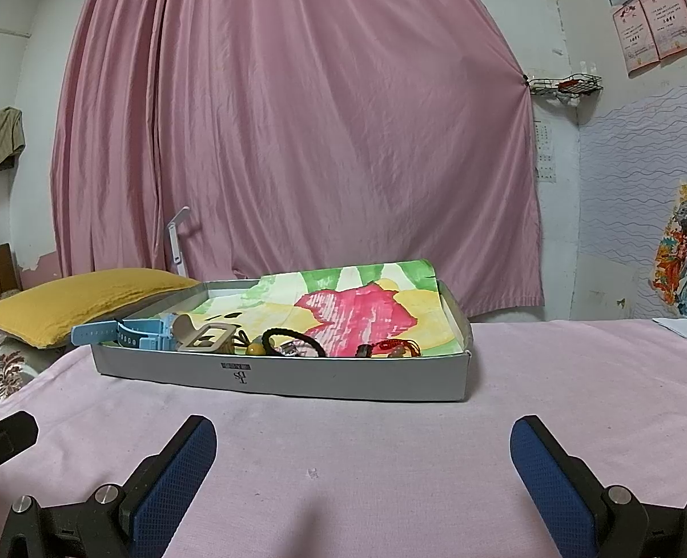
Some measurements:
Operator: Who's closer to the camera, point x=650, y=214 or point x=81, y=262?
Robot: point x=650, y=214
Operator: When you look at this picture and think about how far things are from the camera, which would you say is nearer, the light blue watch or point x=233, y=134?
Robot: the light blue watch
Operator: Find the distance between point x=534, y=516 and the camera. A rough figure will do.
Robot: about 117 mm
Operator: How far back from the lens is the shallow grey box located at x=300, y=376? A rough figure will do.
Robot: about 232 mm
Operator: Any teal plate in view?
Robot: no
